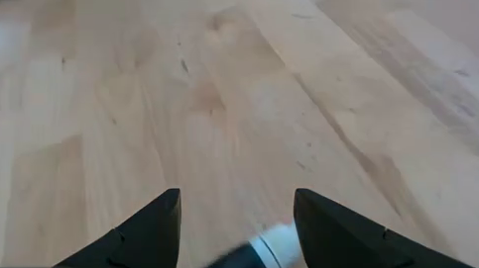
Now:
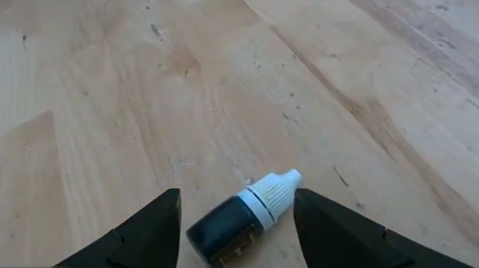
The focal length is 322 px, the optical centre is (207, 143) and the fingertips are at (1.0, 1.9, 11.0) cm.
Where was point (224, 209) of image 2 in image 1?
[235, 255]
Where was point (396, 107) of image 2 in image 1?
[409, 168]
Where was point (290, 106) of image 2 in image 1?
[306, 156]
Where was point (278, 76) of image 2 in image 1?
[297, 125]
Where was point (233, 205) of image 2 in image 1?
[244, 251]
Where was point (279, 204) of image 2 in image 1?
[287, 255]
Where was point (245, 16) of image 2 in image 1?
[270, 61]
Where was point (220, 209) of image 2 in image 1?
[232, 254]
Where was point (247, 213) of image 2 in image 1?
[256, 260]
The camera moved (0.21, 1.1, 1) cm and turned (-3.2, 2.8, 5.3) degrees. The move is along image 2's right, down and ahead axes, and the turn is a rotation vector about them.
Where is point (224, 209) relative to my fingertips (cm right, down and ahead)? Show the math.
Same point in image 1: (235, 255)
Lens distortion: small
Corrected for the turn = (235, 255) rotated by (3.2, -2.8, -5.3) degrees = (228, 233)
Parallax in y = 233 − 209 = 24 px
Pixels from centre = 233 − 143 = 90 px
Depth = (focal length × move down − pixels from centre × move ahead) ÷ parallax = (322 × 1.1 − 90 × 1) ÷ 24 = (354.2 − 90) ÷ 24 = 264.2 ÷ 24 = 11.0 cm
Right of the camera = (x − centre x) × depth ÷ focal length = (224 − 207) × 11.0 ÷ 322 = 0.6 cm
Down from the camera = (y − centre y) × depth ÷ focal length = (209 − 143) × 11.0 ÷ 322 = 2.3 cm
From the fingertips = (right, down, depth) − fingertips = (0.6, 2.3, 11.0) − (1.0, 1.9, 11.0) = (-0.4, 0.4, 0.0) cm
Between the fingers? yes
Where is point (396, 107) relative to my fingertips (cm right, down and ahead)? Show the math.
Same point in image 1: (409, 168)
Lens distortion: small
Corrected for the turn = (409, 168) rotated by (3.2, -2.8, -5.3) degrees = (388, 132)
Parallax in y = 132 − 107 = 25 px
Pixels from centre = 132 − 143 = -11 px
Depth = (focal length × move down − pixels from centre × move ahead) ÷ parallax = (322 × 1.1 − (-11) × 1) ÷ 25 = (354.2 − (-11)) ÷ 25 = 365.2 ÷ 25 = 14.6 cm
Right of the camera = (x − centre x) × depth ÷ focal length = (396 − 207) × 14.6 ÷ 322 = 8.6 cm
Down from the camera = (y − centre y) × depth ÷ focal length = (107 − 143) × 14.6 ÷ 322 = -1.6 cm
From the fingertips = (right, down, depth) − fingertips = (8.6, -1.6, 14.6) − (1.0, 1.9, 11.0) = (7.6, -3.5, 3.6) cm
Between the fingers? no
